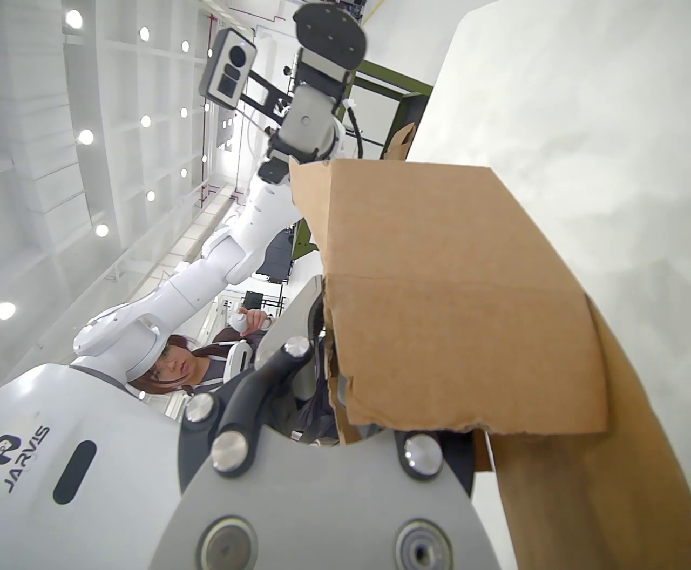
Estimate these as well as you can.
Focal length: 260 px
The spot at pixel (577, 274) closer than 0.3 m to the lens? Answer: yes
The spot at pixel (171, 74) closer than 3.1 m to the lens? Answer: no
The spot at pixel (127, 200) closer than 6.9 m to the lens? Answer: yes
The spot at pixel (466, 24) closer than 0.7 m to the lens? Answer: yes
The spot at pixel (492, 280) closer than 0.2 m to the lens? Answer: yes
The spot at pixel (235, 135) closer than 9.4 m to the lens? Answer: yes
